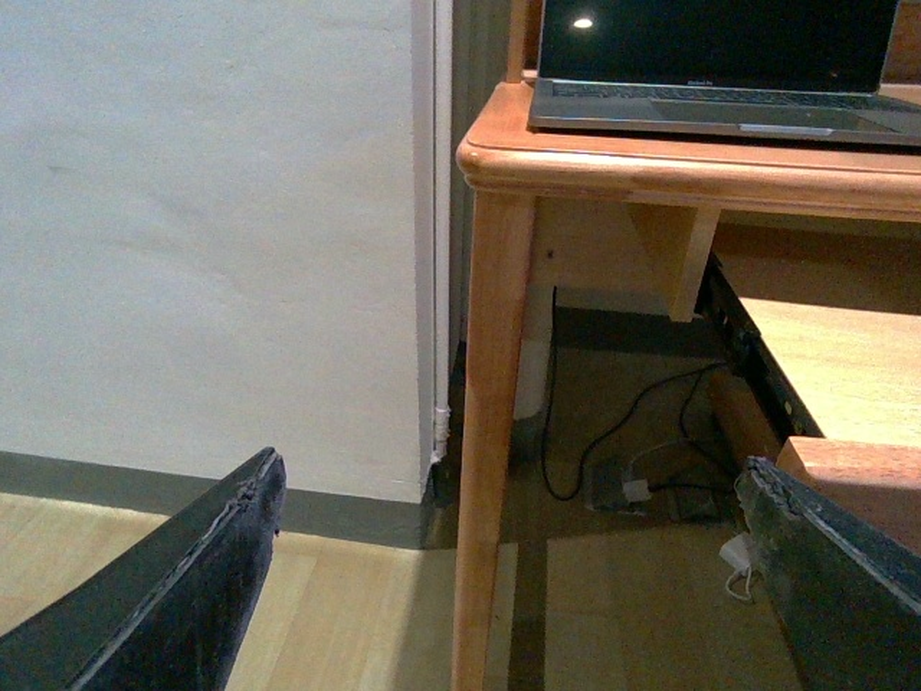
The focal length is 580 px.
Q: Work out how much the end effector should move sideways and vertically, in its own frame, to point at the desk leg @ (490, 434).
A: Right by 1.5cm; down by 21.0cm.
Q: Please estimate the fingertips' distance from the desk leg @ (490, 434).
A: Approximately 35.2cm.
